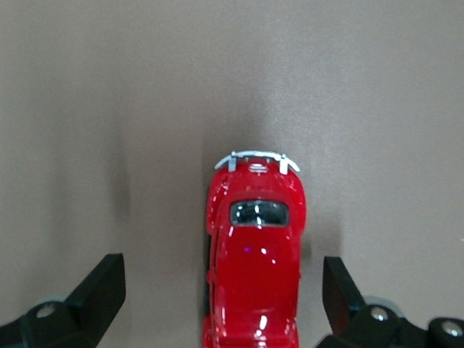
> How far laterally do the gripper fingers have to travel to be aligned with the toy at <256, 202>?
right 1.3 cm
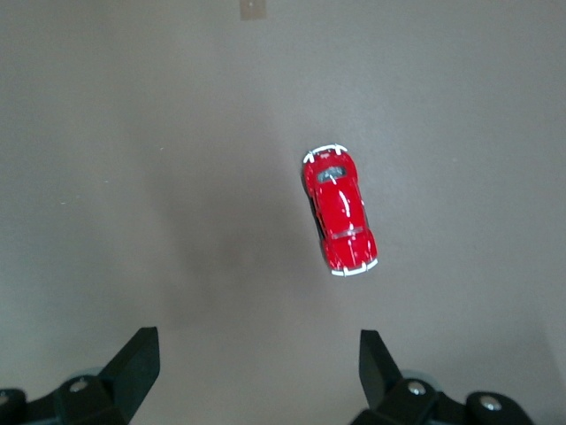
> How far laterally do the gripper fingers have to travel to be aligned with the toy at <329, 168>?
right 4.8 cm
